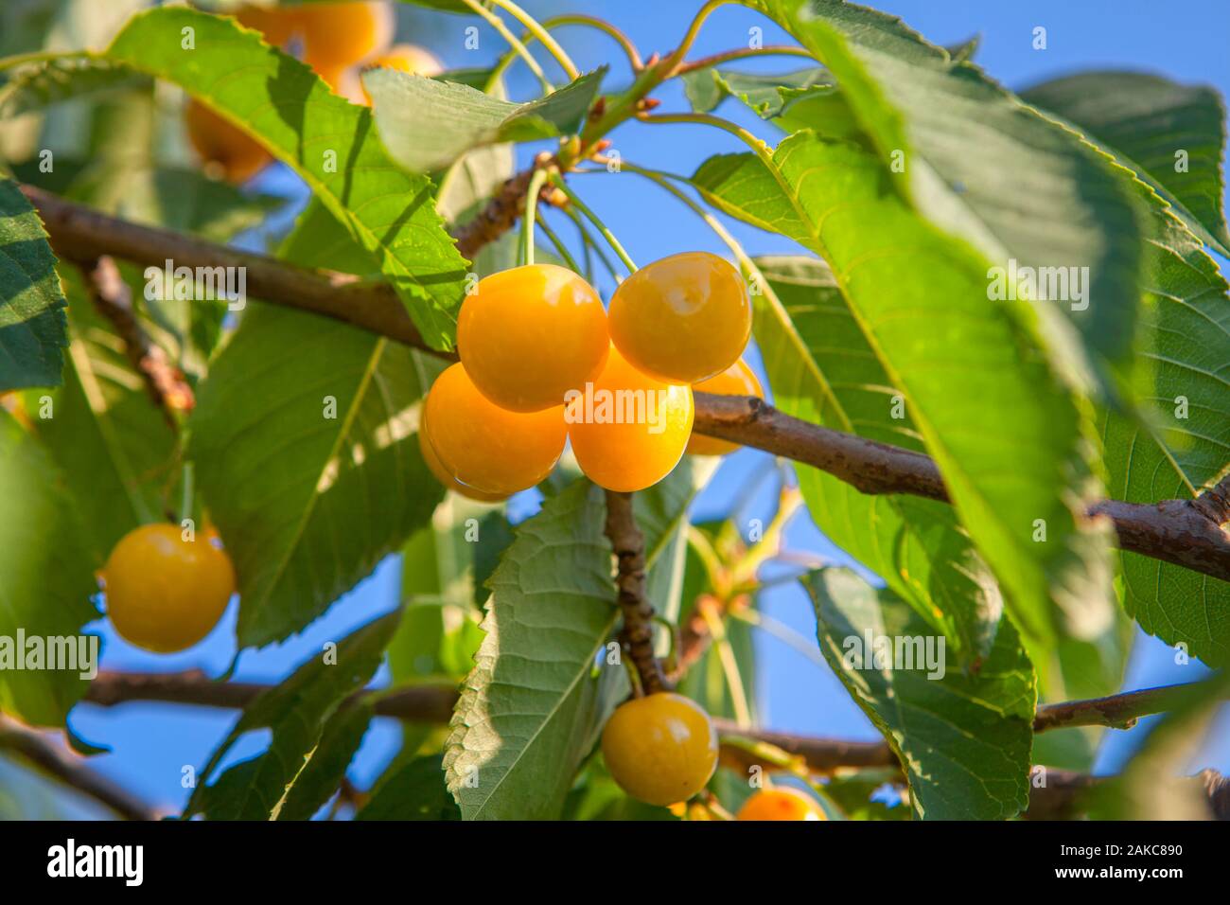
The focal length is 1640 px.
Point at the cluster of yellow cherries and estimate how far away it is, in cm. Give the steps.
Pixel: (586, 376)
Edges: (418, 434), (750, 314)
Apparent span = sqrt((750 - 418)**2 + (434 - 314)**2) = 353 px
Physical span ~ 4.7 cm
Depth = focal length * physical span / apparent span = 1640 * 4.7 / 353 = 21.8 cm
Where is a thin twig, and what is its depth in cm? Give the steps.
Pixel: (634, 591)
Edges: (616, 492), (651, 692)
Apparent span = sqrt((651 - 616)**2 + (692 - 492)**2) = 203 px
Physical span ~ 3.3 cm
Depth = focal length * physical span / apparent span = 1640 * 3.3 / 203 = 26.7 cm
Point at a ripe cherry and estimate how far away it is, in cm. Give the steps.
Pixel: (532, 336)
Edges: (462, 363), (602, 310)
Apparent span = sqrt((602 - 462)**2 + (363 - 310)**2) = 150 px
Physical span ~ 1.9 cm
Depth = focal length * physical span / apparent span = 1640 * 1.9 / 150 = 20.8 cm
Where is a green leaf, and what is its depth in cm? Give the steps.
Pixel: (951, 373)
Edges: (792, 137), (1110, 617)
Apparent span = sqrt((1110 - 792)**2 + (617 - 137)**2) = 576 px
Physical span ~ 6.3 cm
Depth = focal length * physical span / apparent span = 1640 * 6.3 / 576 = 17.9 cm
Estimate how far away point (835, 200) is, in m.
0.207
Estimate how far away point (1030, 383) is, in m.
0.175
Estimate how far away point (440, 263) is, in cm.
23.4
